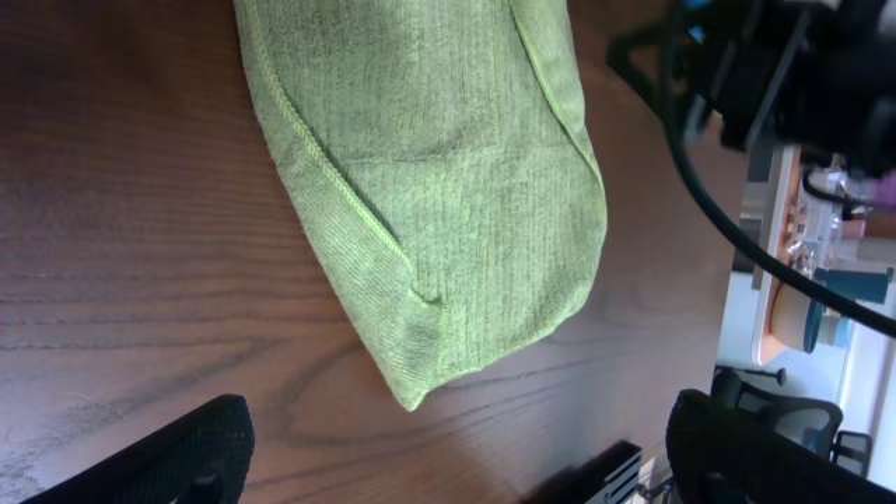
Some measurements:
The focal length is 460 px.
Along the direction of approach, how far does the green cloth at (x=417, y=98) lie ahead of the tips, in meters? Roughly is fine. Approx. 0.20 m.
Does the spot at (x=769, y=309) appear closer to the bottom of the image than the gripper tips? No.
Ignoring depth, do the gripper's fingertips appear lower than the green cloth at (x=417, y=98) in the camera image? Yes.
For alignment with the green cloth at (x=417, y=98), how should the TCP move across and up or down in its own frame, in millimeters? Left 19 mm, up 38 mm.
